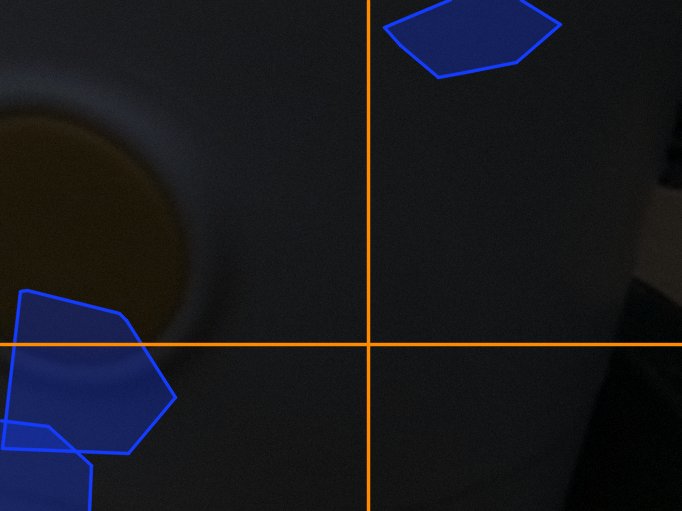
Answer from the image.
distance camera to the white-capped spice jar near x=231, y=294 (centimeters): 5
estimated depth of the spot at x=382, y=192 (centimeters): 5
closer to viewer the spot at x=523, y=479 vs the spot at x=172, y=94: spot at x=172, y=94
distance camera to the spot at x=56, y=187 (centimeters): 4
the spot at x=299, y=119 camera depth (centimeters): 4
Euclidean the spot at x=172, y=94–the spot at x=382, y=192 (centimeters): 1
